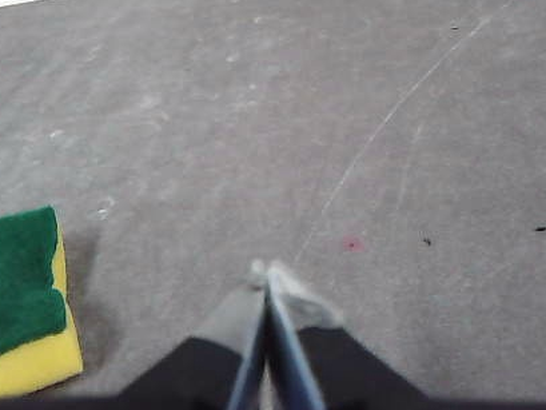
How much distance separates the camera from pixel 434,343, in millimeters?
255 mm
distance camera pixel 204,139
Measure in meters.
0.420 m
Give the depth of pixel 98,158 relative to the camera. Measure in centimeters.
42.7 cm
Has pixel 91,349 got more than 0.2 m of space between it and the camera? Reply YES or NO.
YES
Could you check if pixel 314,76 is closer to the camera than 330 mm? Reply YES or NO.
NO
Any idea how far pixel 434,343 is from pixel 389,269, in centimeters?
4.7 cm
